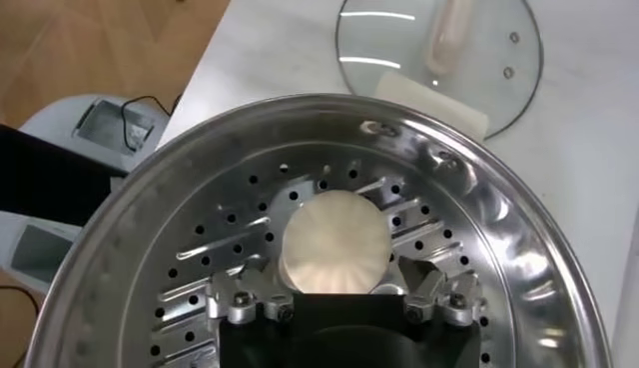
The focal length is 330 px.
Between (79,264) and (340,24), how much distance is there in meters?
0.41

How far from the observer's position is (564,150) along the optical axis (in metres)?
0.43

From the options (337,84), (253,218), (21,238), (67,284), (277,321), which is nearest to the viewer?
(277,321)

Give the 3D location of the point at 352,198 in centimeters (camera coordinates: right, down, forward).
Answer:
(2.1, 0.9, 22.8)

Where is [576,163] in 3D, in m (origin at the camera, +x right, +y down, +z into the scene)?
(0.334, -0.029, 0.427)

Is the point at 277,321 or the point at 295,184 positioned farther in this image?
the point at 295,184

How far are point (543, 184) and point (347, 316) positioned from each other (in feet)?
1.27

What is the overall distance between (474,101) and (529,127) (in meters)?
0.08

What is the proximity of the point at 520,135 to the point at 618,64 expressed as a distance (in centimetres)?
18.5

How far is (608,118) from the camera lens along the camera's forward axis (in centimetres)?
44.0

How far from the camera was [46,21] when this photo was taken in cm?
125.5

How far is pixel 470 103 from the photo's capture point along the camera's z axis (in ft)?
1.42

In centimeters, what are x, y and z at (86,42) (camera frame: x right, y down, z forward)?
(-91.3, -55.0, 124.9)

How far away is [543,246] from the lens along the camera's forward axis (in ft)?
0.62

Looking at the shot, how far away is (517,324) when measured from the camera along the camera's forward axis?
22.4 centimetres

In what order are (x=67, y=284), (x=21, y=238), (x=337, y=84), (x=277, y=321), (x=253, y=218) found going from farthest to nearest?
(x=21, y=238) > (x=337, y=84) > (x=253, y=218) > (x=67, y=284) > (x=277, y=321)

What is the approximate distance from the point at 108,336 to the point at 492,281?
266mm

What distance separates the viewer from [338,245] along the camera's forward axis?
213 millimetres

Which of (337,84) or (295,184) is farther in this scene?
(337,84)

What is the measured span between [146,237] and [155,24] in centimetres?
136.1

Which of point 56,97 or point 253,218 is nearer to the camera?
point 253,218

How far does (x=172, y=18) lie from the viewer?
1287 mm

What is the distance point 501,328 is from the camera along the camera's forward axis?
0.23 m
